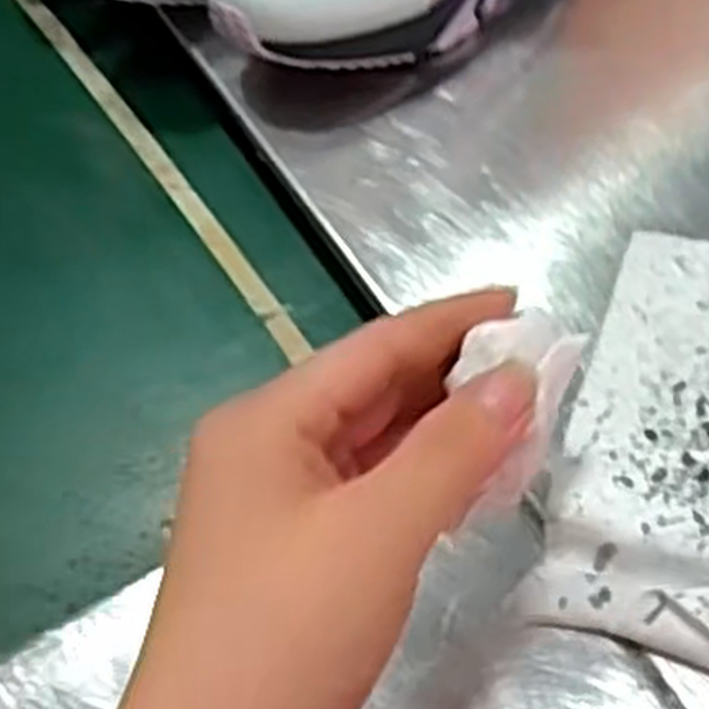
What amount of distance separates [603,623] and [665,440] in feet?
0.22

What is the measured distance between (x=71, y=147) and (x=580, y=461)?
323 millimetres

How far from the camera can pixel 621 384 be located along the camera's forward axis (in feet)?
1.29

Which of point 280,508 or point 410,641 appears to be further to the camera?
point 410,641

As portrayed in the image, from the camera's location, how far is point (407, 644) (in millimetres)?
371

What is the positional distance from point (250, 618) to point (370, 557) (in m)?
0.03

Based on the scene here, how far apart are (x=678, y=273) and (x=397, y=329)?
0.552ft

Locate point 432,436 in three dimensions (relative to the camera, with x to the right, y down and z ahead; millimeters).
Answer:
(19, 20, 276)

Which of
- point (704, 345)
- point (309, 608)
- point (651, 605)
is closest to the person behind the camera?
point (309, 608)

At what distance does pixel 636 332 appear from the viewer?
0.41 meters

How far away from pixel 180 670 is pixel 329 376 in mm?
75

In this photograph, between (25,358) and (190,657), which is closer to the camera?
(190,657)

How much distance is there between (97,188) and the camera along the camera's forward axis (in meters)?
0.56

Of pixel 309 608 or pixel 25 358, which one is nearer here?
pixel 309 608

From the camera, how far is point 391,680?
365 millimetres

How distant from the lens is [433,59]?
1.753 ft

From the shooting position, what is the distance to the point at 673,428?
1.255 ft

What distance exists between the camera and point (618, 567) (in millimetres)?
371

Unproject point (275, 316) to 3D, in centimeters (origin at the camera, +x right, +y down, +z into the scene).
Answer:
(-3.4, -1.7, 50.6)

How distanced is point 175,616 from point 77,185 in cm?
34.4

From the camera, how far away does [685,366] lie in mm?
395

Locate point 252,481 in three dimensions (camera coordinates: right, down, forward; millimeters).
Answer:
(-23, 29, 267)

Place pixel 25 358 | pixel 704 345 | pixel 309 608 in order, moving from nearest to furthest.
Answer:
1. pixel 309 608
2. pixel 704 345
3. pixel 25 358
